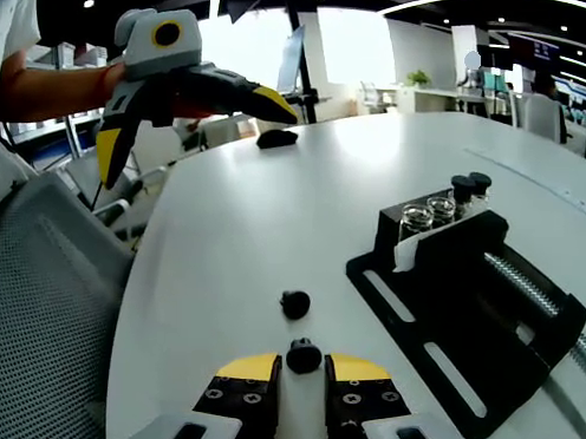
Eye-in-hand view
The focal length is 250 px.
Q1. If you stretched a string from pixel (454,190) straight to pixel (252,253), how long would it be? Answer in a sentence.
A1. Pixel (454,190) and pixel (252,253) are 17.3 cm apart.

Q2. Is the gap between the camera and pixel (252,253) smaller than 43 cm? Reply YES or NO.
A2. YES

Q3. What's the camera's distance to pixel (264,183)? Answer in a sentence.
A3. Pixel (264,183) lies at roughly 36.7 cm from the camera.

